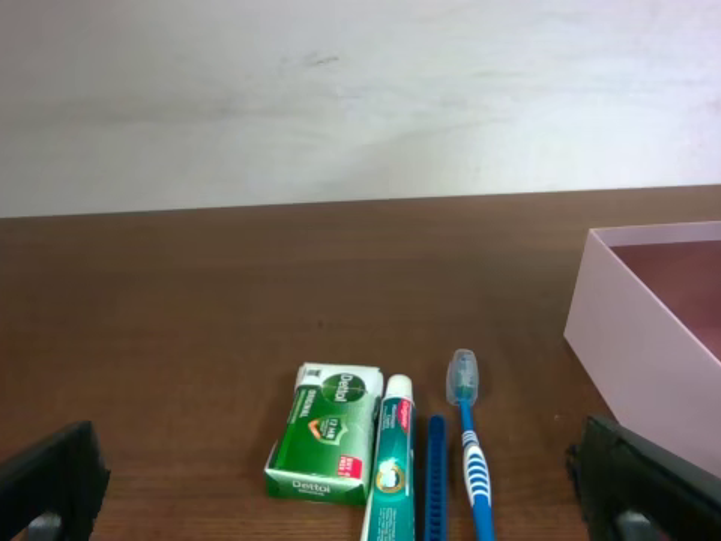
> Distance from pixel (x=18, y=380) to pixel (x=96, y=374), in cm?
~6cm
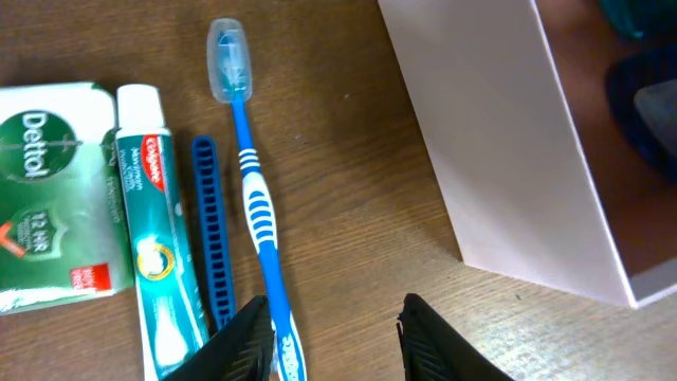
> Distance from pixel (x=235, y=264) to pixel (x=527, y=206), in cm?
~14cm
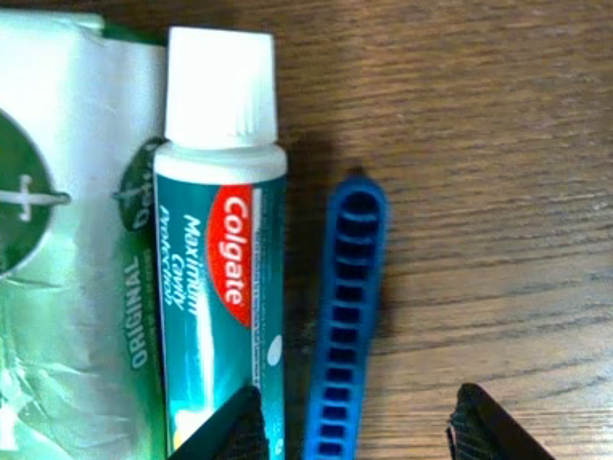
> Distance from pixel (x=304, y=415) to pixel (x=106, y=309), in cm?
~5cm
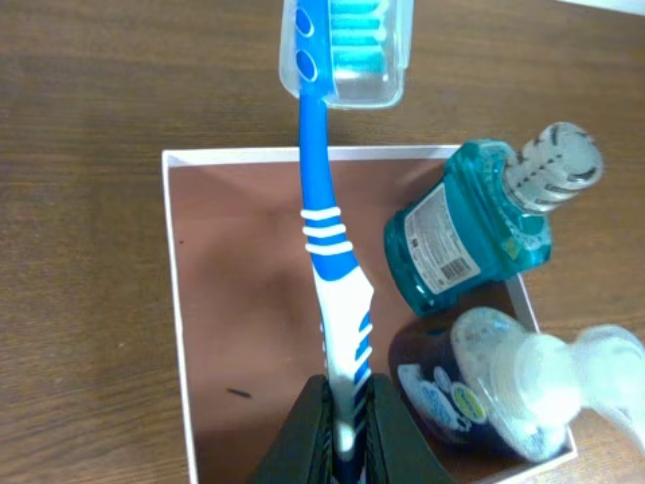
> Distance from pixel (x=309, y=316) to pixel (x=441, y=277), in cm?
~10cm
